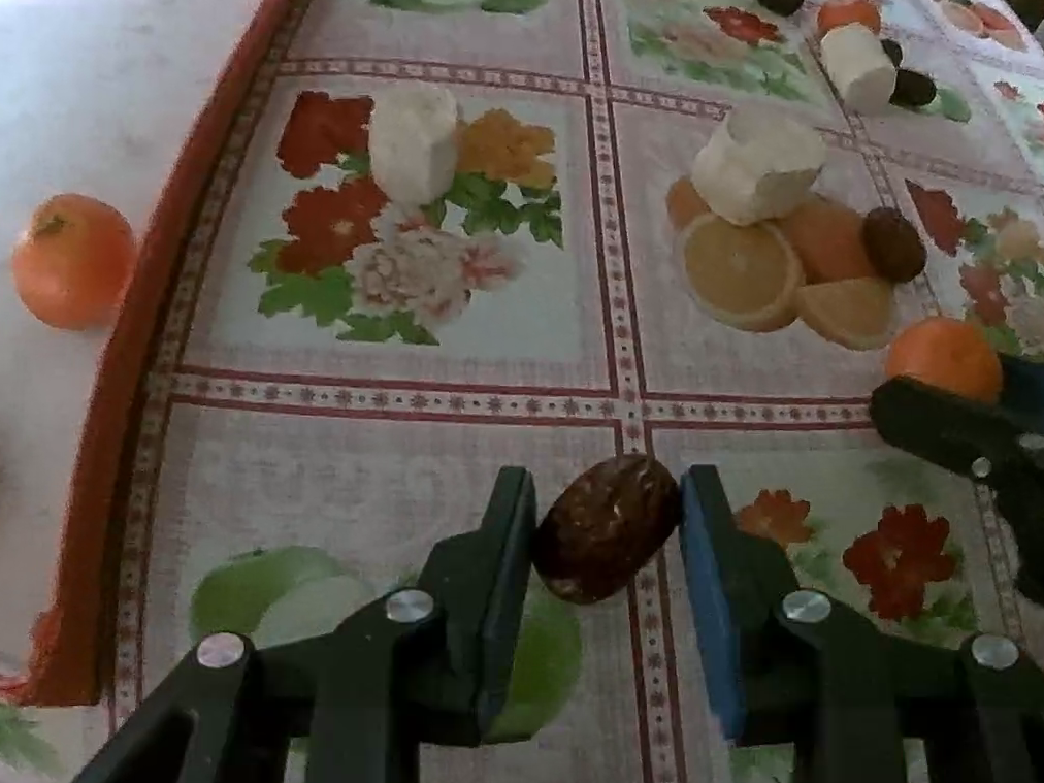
> Find a dark brown fruit and give the pixel.
x=607, y=529
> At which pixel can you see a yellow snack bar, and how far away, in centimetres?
Not found.
